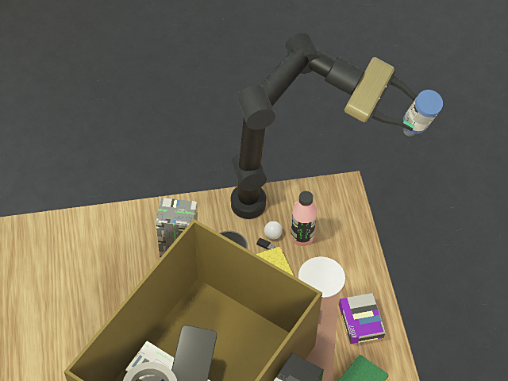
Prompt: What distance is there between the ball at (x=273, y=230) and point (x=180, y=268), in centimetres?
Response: 26 centimeters

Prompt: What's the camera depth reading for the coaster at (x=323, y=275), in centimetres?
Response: 220 centimeters

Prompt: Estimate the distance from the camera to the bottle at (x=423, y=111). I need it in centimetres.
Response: 215 centimeters

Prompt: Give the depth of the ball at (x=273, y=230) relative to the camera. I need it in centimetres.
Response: 223 centimeters

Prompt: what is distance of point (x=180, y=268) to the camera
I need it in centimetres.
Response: 208 centimeters

